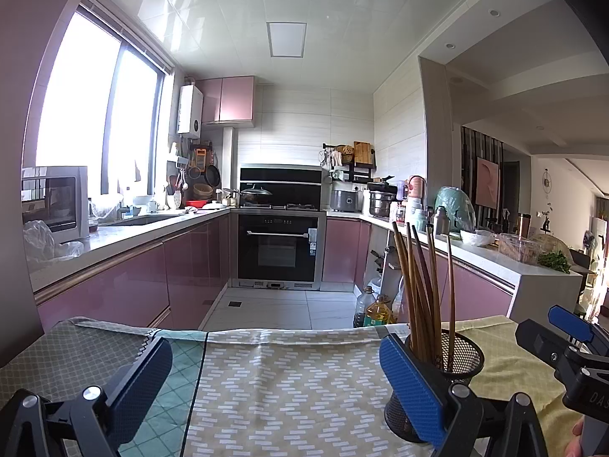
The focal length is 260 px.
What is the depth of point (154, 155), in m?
2.04
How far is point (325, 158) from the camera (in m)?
2.67
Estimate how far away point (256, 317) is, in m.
1.98
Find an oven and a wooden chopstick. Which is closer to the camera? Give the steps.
Oven: pixel (279, 247), depth ~ 243.5 cm
Wooden chopstick: pixel (452, 343), depth ~ 21.8 cm
Depths: 21.8 < 243.5
Answer: wooden chopstick
